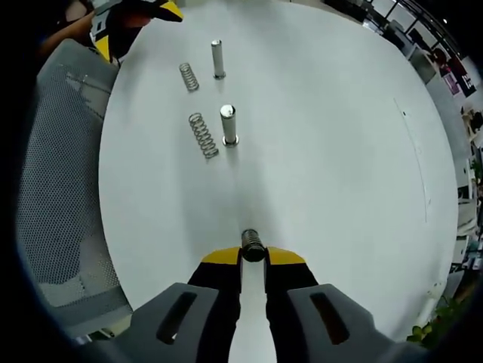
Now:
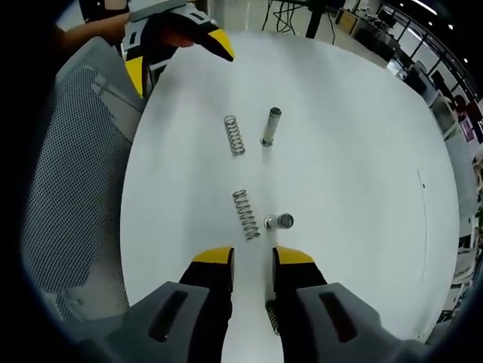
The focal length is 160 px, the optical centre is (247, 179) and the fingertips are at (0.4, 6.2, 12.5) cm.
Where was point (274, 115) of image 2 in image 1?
[215, 44]
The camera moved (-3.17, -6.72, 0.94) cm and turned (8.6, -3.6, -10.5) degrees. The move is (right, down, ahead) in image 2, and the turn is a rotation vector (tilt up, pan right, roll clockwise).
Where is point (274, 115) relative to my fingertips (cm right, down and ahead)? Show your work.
Match in image 1: (215, 44)
Lens distortion: too large to triangulate
Estimated depth ≈ 13.7 cm
Right of the camera ≈ 2.4 cm
Down from the camera ≈ -5.9 cm
From the fingertips = (right, down, depth) - fingertips = (2.4, -5.9, 13.7) - (0.4, 6.2, 12.5) = (2.0, -12.1, 1.2) cm
If I closed now, would that point be between the fingertips? no
